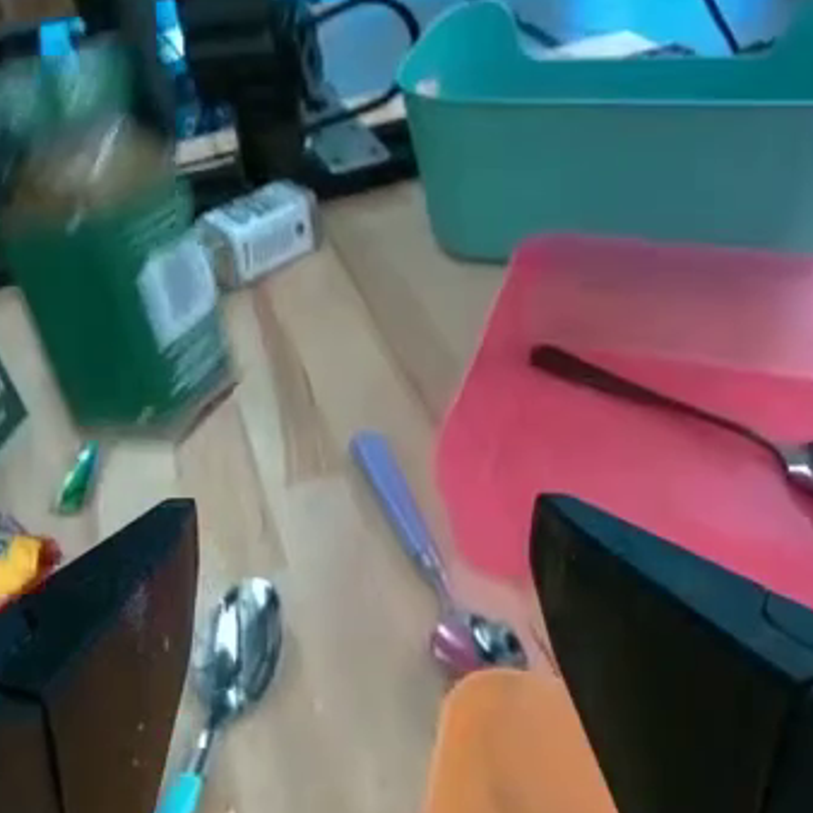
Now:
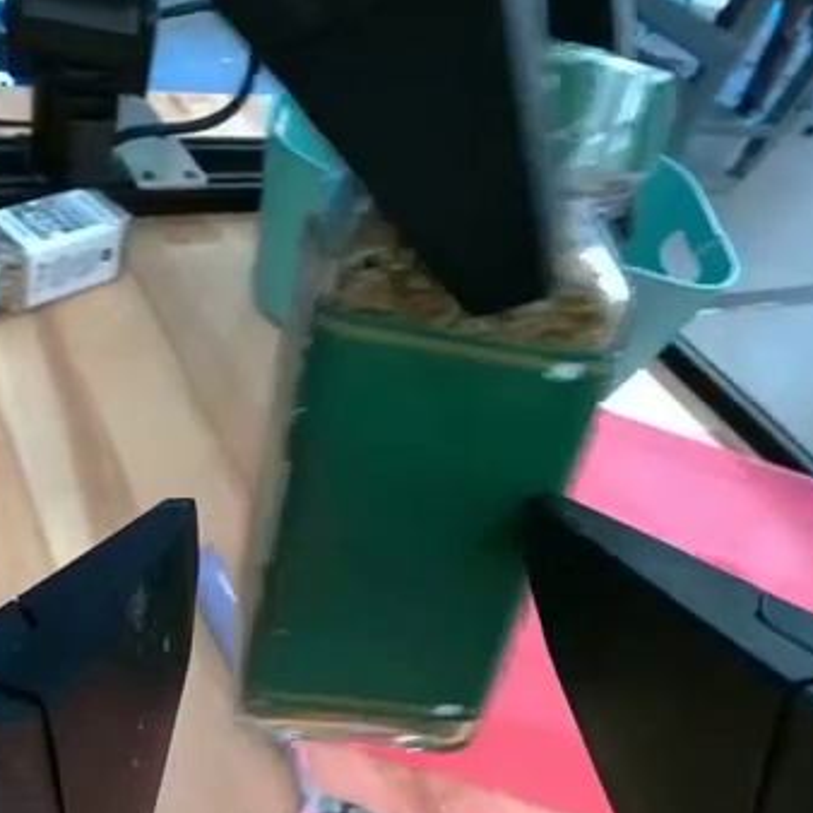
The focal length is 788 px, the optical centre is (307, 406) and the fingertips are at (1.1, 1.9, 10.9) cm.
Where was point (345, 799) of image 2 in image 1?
[481, 614]
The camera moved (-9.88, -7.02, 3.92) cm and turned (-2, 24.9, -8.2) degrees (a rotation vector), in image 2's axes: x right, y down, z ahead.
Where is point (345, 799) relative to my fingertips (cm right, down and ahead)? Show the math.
Match in image 1: (481, 614)
Lens distortion: small
Without the rotation = (481, 614) rotated by (2, -24.9, 8.2) degrees = (104, 584)
Parallax in x = 104 - 345 = -241 px
Pixels from centre = 104 - 307 = -203 px
Depth = (focal length * move right - pixels from centre * move ahead) / parallax = (788 * (-9.88) - (-203) * 3.92) / (-241) = (-7785.44 - (-795.76)) / (-241) = -6989.68 / (-241) = 29.0 cm
Right of the camera = (x - centre x) * depth / focal length = (345 - 307) * 29.0 / 788 = 1.4 cm
Down from the camera = (y - centre y) * depth / focal length = (799 - 406) * 29.0 / 788 = 14.5 cm
From the fingertips = (right, down, depth) - fingertips = (1.4, 14.5, 29.0) - (1.1, 1.9, 10.9) = (0.3, 12.6, 18.1) cm
Is that point where the fingertips would close? no
